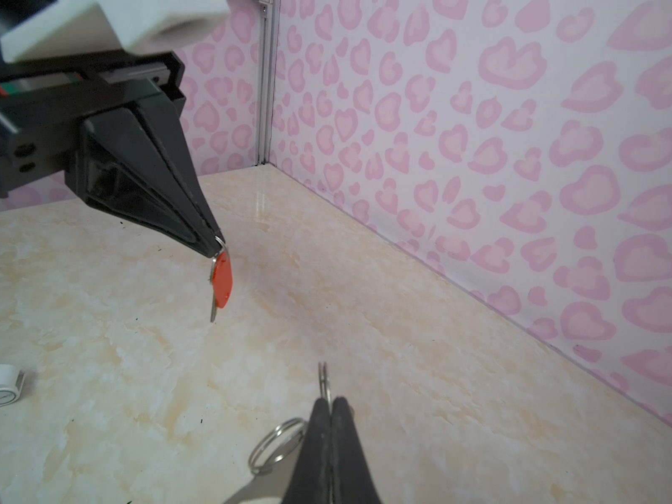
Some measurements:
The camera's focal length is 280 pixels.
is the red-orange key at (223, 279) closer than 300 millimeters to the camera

yes

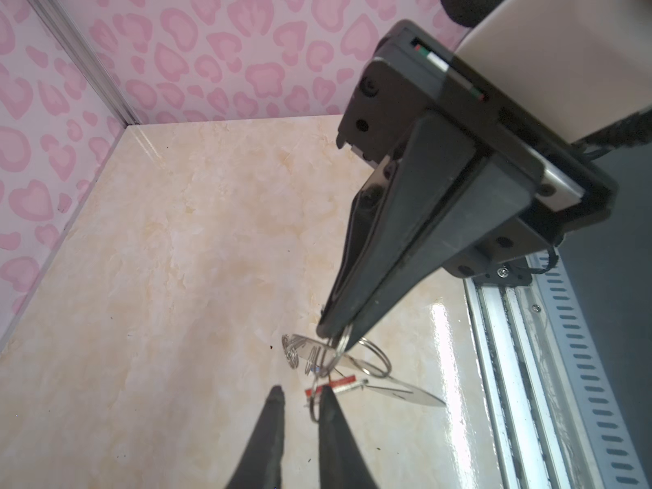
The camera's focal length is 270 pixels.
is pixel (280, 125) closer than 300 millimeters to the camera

no

